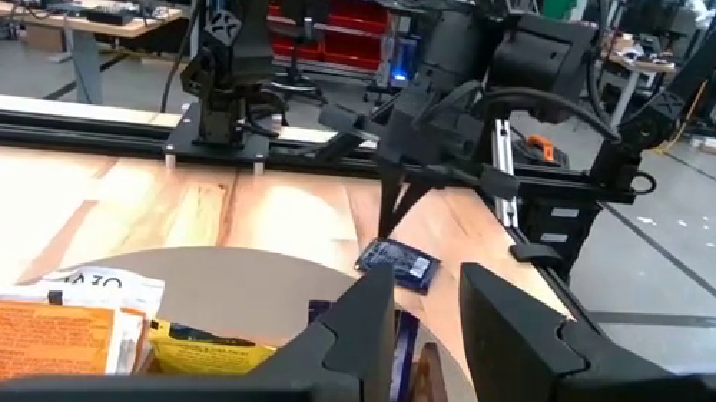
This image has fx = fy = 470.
> Is it more than 10 inches from the camera to pixel (643, 139)?
Yes.
> Pixel (322, 252) or pixel (626, 55), which one's closer?
Pixel (322, 252), it seems.
> Tell me how far into the scene pixel (300, 160) sits, measured from the camera. Use inches.
About 24.5 inches.
> Of pixel (43, 256) and pixel (477, 275), which sits deeper in the scene?
Pixel (43, 256) is more distant.
> What's the distance from my viewpoint to pixel (626, 23) in inches?
170.9 inches from the camera.
> Give an estimate of the distance between pixel (643, 139) and pixel (477, 275). Use inches.
It's about 27.6 inches.
